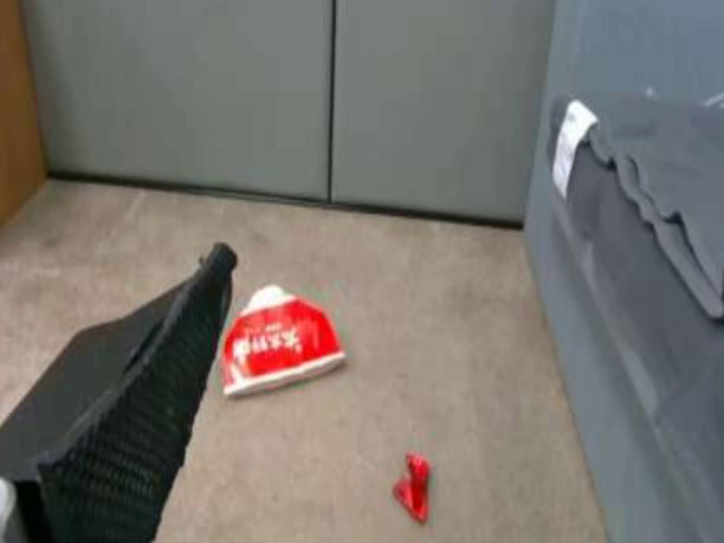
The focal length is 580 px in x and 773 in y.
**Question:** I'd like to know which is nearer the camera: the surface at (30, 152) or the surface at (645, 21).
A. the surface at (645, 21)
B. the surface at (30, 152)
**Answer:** A

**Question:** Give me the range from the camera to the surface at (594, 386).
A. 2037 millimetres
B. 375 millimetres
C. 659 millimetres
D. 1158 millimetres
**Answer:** C

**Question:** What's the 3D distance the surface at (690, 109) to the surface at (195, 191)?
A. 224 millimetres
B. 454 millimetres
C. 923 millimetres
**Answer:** C

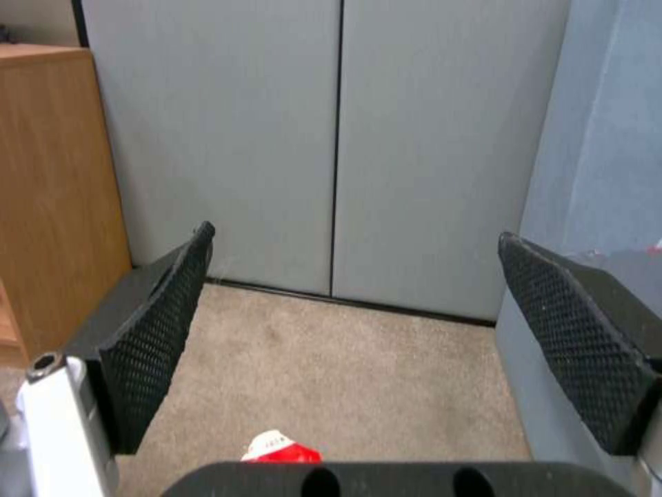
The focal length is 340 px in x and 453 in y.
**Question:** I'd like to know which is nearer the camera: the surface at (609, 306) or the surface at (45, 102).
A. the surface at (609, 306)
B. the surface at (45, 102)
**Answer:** A

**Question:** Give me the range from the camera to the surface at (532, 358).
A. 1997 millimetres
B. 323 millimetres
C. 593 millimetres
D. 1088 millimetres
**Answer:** C

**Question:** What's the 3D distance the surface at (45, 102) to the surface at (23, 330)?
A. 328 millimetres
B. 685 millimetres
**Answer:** A

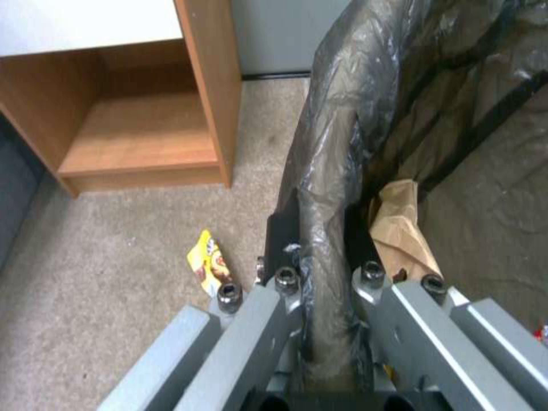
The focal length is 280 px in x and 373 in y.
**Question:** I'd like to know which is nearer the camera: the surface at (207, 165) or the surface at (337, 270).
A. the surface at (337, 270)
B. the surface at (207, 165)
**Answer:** A

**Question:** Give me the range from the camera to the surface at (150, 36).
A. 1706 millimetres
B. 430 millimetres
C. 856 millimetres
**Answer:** B

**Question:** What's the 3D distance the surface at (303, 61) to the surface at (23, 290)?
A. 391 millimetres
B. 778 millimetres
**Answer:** B

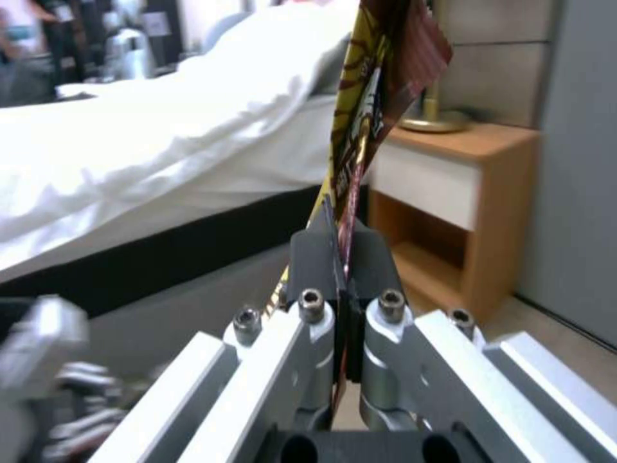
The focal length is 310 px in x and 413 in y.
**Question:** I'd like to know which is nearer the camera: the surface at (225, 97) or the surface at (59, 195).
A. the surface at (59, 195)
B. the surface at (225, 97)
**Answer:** A

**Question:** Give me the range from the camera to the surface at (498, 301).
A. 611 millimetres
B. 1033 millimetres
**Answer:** B

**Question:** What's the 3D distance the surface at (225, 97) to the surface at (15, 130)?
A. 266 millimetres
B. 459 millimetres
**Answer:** B

